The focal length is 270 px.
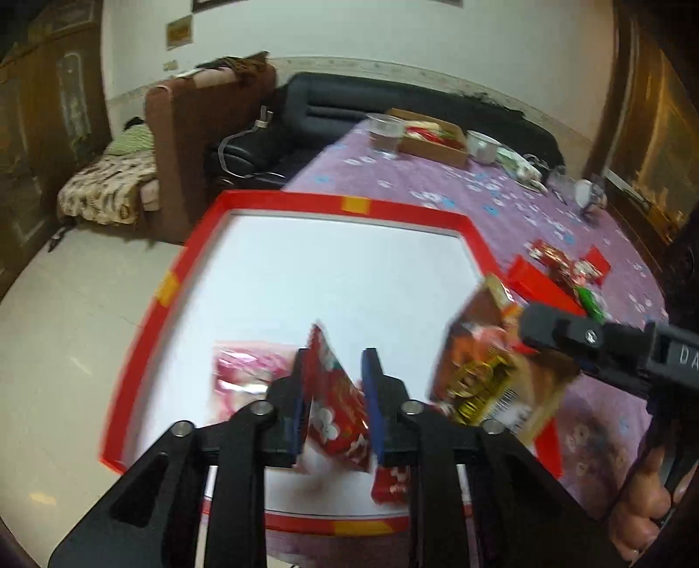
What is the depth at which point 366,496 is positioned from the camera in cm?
11.0

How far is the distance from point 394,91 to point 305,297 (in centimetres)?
157.8

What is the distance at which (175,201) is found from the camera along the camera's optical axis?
1.14 metres

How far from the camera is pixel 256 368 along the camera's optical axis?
0.415ft

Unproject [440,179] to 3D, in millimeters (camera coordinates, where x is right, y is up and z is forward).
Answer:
(178, 180, 408)

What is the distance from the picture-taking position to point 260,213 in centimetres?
26.8

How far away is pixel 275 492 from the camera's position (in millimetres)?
108

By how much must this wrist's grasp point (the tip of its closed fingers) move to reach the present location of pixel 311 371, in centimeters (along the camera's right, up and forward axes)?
(-1.0, 0.0, -2.5)

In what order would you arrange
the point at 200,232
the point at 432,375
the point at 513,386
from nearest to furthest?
1. the point at 513,386
2. the point at 432,375
3. the point at 200,232

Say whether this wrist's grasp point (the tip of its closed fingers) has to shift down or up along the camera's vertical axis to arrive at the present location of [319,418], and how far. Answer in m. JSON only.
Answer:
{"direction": "down", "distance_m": 0.021}

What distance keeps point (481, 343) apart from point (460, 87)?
1864 millimetres

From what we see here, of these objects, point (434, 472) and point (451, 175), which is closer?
point (434, 472)

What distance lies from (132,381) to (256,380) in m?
0.09

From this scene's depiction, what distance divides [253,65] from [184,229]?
98.8cm

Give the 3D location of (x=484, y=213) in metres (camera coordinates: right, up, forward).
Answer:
(0.224, 0.110, 0.351)

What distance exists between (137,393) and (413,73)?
75.82 inches

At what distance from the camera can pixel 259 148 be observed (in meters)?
1.15

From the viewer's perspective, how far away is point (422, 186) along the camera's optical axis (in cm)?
38.0

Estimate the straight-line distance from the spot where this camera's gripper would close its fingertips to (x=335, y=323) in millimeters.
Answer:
58

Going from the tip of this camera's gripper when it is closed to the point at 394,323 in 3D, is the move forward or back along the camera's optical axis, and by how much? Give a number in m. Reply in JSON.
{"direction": "forward", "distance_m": 0.062}

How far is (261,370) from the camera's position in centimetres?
12.6

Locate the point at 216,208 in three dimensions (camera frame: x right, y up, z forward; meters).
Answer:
(-0.117, 0.077, 0.239)

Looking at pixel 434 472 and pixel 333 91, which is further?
pixel 333 91

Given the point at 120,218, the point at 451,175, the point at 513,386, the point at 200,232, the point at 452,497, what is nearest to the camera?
the point at 452,497

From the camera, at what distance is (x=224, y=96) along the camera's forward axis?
102.8 centimetres

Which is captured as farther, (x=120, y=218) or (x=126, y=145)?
(x=126, y=145)

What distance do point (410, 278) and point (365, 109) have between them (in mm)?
1482
